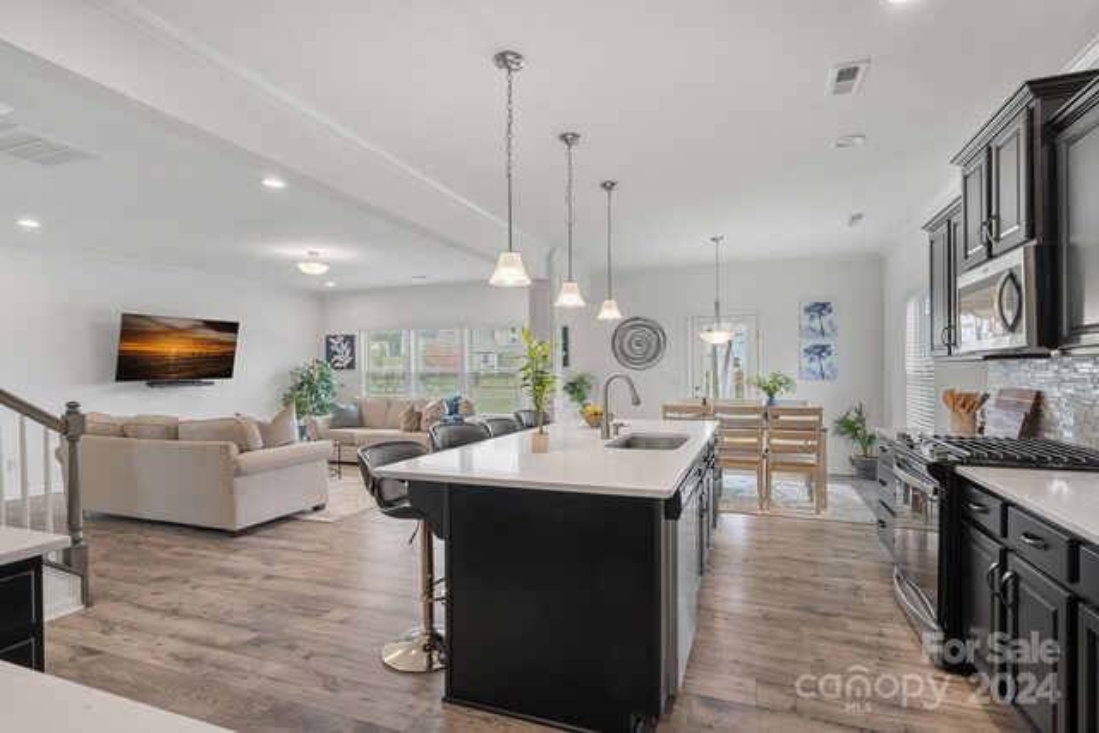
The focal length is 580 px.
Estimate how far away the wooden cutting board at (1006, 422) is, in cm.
328.1
